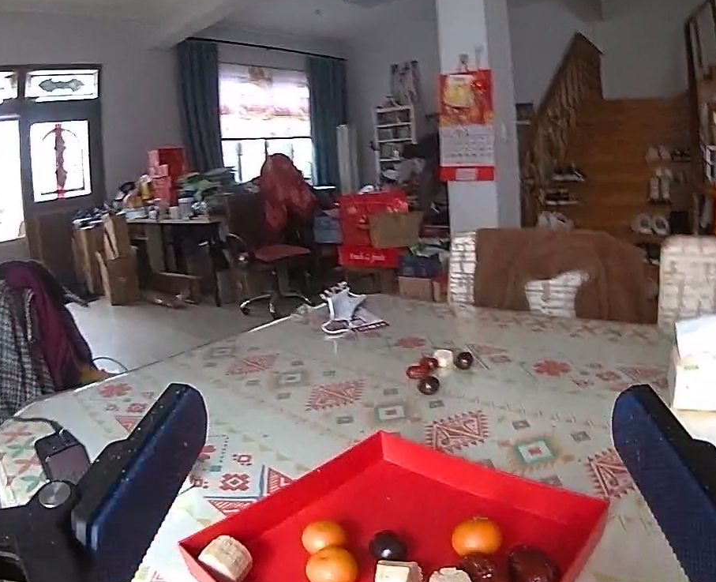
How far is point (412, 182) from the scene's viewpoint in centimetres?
313.1

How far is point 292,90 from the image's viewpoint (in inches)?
266.04

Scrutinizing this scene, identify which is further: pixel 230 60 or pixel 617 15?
pixel 230 60

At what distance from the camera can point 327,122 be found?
7260 mm

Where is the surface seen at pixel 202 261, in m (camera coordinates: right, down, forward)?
(-1.348, -0.232, 4.051)

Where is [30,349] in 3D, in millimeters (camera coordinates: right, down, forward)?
(-792, 158, 971)

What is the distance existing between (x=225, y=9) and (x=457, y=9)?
2805 millimetres

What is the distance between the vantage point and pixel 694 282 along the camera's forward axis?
849 mm

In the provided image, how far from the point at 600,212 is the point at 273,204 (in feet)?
8.46

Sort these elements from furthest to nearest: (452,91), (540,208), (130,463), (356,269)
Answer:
(540,208)
(356,269)
(452,91)
(130,463)

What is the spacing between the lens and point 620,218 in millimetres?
3275

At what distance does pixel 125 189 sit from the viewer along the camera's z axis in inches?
186.03

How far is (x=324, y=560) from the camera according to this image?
0.30 meters

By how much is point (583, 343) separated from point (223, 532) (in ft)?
1.98

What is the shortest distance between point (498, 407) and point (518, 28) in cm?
589.0

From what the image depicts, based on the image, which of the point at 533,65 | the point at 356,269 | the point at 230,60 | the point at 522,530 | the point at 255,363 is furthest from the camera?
the point at 230,60

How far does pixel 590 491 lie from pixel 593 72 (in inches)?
212.94

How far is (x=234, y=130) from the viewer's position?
20.165 ft

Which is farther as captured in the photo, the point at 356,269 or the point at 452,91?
the point at 356,269

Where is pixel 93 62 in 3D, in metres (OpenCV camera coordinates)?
(-3.111, -2.484, 4.513)

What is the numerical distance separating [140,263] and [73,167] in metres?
1.49

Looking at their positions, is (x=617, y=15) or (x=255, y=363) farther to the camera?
(x=617, y=15)

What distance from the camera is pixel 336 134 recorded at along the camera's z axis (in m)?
7.43
